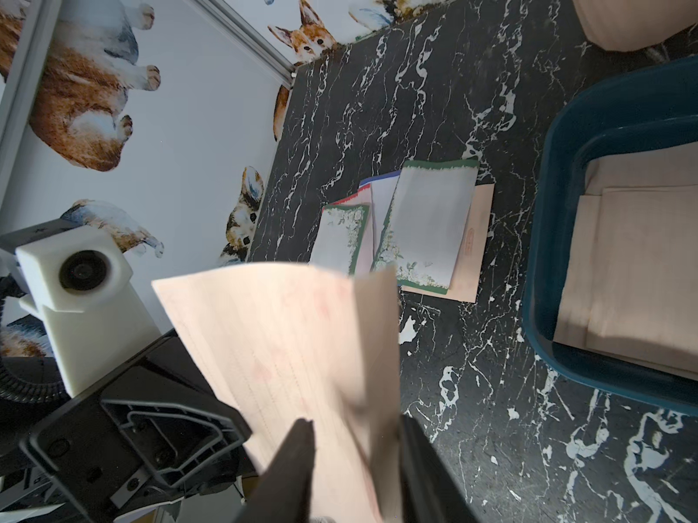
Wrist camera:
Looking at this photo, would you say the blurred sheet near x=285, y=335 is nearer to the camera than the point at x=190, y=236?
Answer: Yes
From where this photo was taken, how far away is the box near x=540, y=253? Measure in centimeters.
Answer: Approximately 26.3 cm.
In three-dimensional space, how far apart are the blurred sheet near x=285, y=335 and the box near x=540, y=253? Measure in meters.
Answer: Estimated: 0.256 m.
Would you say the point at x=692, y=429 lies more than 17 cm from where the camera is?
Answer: Yes
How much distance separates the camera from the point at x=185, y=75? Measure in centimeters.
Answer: 63.2 cm from the camera.
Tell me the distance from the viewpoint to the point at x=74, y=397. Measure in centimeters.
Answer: That's 15.1 cm.
